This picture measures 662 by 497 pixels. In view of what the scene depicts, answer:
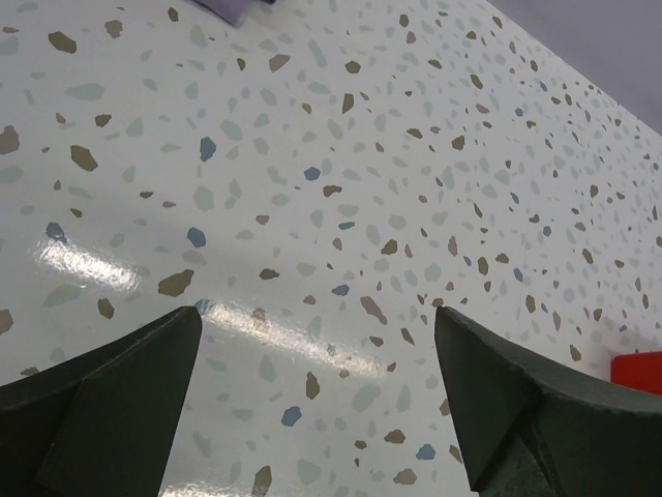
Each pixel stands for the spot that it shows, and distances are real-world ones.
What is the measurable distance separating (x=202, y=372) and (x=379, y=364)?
0.138 m

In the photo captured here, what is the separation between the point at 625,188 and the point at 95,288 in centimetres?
65.1

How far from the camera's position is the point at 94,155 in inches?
10.95

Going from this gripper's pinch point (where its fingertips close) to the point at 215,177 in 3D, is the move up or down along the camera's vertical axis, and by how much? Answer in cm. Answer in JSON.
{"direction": "up", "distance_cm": 8.2}

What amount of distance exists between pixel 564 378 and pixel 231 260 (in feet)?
0.825

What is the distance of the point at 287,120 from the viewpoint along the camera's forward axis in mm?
354

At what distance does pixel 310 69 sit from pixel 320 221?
0.151m

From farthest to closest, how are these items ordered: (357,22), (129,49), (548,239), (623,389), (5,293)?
(548,239) → (357,22) → (129,49) → (5,293) → (623,389)

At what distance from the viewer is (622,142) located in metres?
0.595

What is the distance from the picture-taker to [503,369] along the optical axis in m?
0.090

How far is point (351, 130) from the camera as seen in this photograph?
1.252 feet

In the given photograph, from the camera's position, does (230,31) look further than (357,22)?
No

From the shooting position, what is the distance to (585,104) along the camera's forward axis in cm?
58.0

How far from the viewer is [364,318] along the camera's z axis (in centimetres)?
33.5

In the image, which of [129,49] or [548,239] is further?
[548,239]

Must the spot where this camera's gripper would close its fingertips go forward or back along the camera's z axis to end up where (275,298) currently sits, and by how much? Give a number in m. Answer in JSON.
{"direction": "forward", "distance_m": 0.159}

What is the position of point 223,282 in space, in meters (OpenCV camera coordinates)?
(-0.083, 0.022, 0.293)

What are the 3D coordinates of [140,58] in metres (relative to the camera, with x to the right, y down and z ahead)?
(-0.154, -0.151, 0.311)

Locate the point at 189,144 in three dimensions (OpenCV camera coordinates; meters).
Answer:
(-0.114, -0.083, 0.310)

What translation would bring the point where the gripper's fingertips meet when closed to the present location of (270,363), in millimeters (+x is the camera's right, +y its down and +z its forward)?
(-41, 57, 144)

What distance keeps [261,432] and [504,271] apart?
286 millimetres

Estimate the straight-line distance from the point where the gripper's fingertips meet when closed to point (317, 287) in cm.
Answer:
17.6

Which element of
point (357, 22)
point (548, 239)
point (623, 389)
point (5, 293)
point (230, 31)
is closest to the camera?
point (623, 389)

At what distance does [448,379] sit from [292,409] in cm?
18.7

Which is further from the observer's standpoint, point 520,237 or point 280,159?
point 520,237

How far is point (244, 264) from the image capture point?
0.303m

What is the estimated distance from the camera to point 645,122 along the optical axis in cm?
64.6
